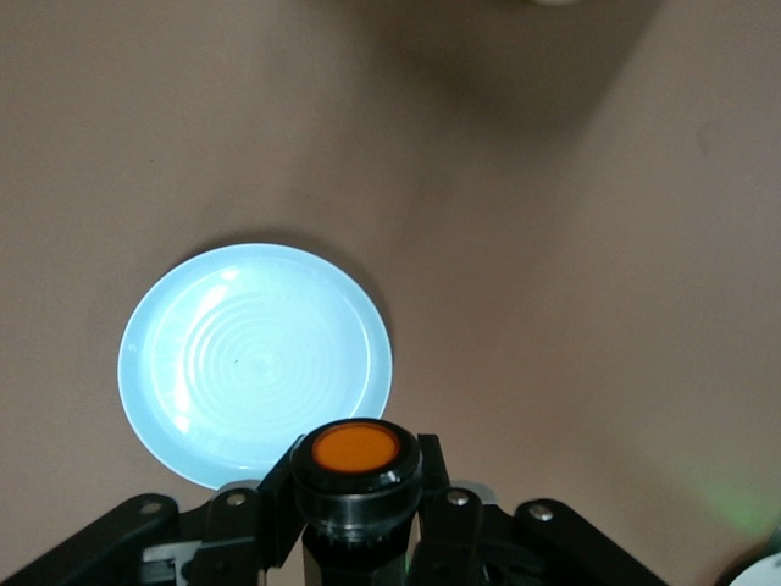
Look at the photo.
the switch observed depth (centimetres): 13
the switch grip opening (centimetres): 3
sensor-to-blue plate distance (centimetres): 34
